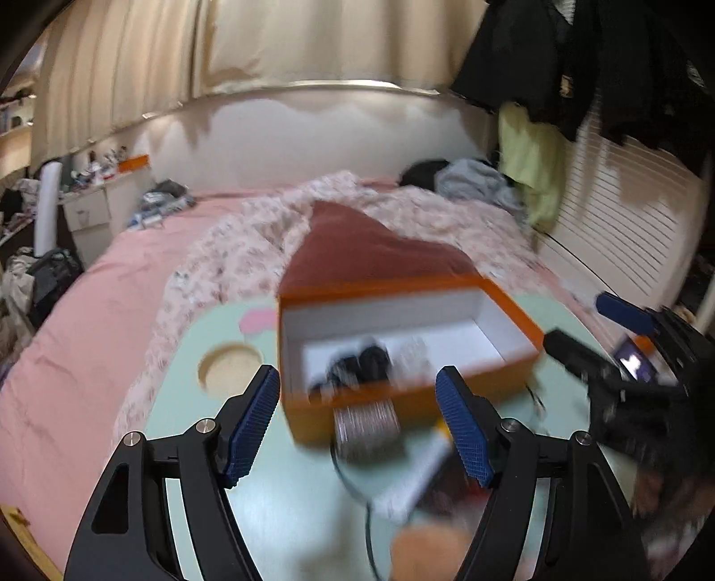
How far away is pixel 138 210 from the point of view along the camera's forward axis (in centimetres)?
102.6

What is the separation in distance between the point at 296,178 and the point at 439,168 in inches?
27.34

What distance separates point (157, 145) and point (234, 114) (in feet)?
1.581

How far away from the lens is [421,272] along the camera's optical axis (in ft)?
1.254

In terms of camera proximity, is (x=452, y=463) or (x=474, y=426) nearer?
(x=474, y=426)

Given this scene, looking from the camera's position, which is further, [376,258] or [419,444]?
[376,258]

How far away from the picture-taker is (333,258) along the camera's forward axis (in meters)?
0.398

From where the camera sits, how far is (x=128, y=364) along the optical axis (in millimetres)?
415

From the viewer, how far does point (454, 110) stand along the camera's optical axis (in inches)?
42.12

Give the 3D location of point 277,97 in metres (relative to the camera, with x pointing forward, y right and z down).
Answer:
(0.994, -0.367, -0.951)

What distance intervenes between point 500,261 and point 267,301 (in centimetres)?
63.5

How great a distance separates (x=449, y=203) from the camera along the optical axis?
3.199ft

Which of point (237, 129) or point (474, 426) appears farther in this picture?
point (237, 129)

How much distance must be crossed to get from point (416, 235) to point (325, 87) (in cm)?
85.5

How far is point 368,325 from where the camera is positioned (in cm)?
30.3

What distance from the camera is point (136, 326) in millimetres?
504

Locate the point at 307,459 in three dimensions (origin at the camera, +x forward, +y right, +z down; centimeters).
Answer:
(19.0, -3.8, 12.6)

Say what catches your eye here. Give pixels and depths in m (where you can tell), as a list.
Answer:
- mint-green table (286, 501): 0.158 m
- black cable (353, 487)
- orange box (416, 396): 0.185 m
